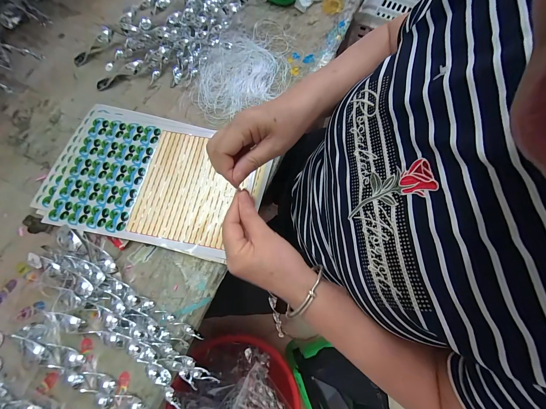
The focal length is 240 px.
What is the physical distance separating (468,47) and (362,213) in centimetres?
14.7

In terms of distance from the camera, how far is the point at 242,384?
623 mm

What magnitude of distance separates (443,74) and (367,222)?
13.0cm

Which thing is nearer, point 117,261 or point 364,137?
point 364,137

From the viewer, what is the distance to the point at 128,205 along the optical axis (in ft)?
1.303

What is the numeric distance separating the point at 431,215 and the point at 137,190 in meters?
0.419

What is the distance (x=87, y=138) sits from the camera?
436 mm

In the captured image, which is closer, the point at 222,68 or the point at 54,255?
the point at 54,255

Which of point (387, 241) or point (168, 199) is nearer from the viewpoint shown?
point (387, 241)

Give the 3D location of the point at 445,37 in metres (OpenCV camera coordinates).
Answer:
(0.142, -0.137, 0.195)

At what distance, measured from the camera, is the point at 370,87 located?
0.235m

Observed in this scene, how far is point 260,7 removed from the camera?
0.507 meters

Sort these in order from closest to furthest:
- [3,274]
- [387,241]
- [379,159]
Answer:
1. [387,241]
2. [379,159]
3. [3,274]

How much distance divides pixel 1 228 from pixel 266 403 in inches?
28.55

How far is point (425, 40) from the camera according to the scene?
211mm

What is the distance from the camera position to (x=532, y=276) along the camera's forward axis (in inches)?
5.17

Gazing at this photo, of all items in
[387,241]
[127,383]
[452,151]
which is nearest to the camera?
[452,151]

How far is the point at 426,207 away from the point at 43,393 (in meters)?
0.539

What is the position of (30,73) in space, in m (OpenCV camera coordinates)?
(-0.503, -0.272, 0.492)

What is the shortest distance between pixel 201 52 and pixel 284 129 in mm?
371

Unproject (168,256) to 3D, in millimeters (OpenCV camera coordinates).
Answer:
(-169, 84, 383)

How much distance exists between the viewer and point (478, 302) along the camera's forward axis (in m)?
0.149

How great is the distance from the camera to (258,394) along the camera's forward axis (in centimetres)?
64.1
